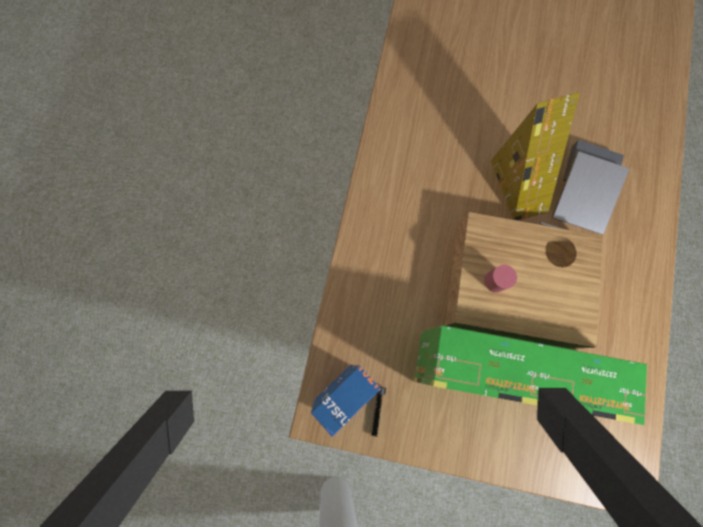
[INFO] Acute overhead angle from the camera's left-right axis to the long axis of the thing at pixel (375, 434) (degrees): 81°
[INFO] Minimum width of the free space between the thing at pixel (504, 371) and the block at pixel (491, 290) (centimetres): 1.5 centimetres
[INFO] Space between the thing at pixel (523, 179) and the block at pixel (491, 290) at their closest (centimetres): 1.8 centimetres
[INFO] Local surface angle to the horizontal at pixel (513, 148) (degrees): 90°
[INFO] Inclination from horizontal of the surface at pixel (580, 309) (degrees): 0°
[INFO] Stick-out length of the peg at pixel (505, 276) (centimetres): 3.7 centimetres
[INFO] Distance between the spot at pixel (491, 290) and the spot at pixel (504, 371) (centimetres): 12.2 centimetres
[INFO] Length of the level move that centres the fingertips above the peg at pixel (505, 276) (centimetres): 24.9 centimetres
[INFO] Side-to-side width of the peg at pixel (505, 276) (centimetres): 3.1 centimetres
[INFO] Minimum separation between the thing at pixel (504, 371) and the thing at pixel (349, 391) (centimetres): 6.8 centimetres
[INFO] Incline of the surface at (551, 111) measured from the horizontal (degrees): 58°
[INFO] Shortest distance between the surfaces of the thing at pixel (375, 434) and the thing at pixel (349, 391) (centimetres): 1.5 centimetres
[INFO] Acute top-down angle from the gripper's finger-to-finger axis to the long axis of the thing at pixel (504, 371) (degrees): 11°
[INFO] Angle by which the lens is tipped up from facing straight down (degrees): 12°
